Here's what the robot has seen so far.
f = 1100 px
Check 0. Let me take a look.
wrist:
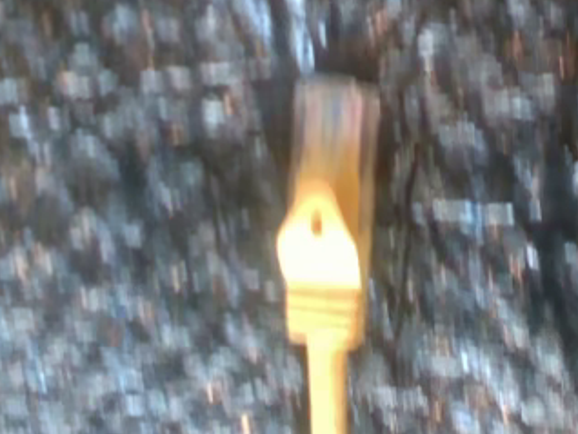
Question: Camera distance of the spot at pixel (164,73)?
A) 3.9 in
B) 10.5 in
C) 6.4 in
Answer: C) 6.4 in

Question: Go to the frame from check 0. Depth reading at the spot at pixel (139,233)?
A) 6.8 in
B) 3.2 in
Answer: A) 6.8 in

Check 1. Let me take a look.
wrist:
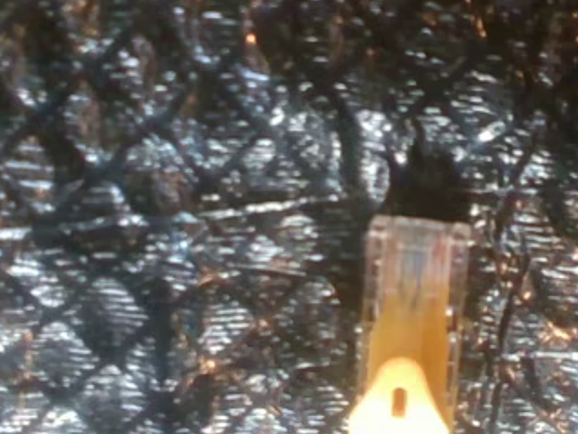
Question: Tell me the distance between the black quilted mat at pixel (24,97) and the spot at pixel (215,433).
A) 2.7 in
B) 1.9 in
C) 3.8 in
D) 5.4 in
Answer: B) 1.9 in

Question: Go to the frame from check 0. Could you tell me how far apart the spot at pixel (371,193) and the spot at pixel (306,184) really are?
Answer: 0.5 in

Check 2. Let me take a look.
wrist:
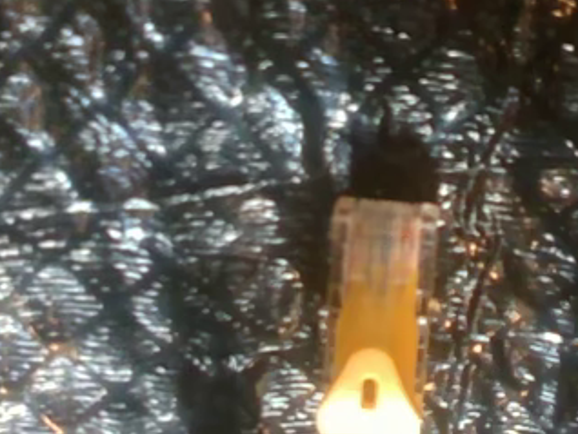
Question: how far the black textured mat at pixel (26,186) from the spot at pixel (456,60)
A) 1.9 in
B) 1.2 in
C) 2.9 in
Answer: A) 1.9 in

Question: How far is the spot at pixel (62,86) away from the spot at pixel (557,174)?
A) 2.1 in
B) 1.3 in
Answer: A) 2.1 in

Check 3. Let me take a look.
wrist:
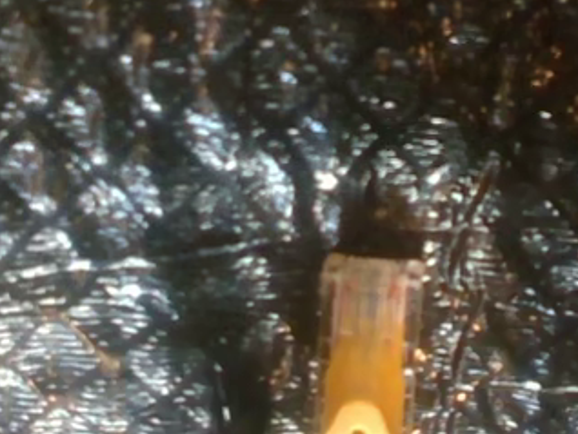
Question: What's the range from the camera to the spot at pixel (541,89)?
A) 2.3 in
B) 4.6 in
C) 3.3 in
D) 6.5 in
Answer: B) 4.6 in

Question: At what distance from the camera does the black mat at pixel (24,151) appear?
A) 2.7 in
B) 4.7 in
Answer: B) 4.7 in

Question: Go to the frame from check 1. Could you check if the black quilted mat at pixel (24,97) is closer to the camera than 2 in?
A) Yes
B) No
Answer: B) No

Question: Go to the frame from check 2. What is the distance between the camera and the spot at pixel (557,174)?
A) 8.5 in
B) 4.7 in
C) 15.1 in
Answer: B) 4.7 in

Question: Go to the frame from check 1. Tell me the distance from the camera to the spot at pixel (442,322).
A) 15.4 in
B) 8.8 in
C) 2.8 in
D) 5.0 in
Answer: D) 5.0 in

